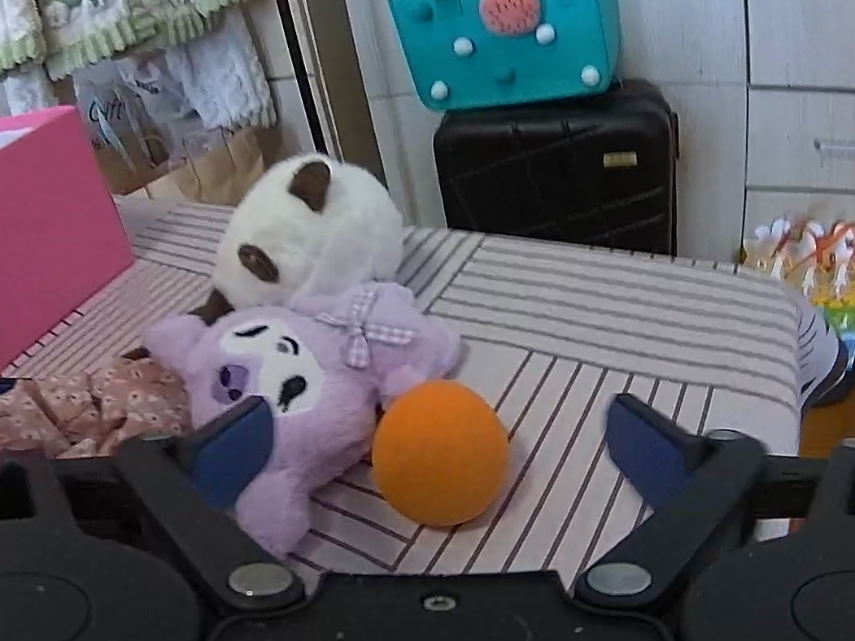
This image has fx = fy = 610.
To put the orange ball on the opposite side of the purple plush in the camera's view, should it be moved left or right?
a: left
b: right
a

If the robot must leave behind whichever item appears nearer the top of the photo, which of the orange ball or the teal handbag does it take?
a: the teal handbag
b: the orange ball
b

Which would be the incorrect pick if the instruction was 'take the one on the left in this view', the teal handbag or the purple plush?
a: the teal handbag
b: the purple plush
a

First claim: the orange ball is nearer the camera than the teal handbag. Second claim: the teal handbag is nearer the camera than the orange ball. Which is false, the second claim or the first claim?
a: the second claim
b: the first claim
a

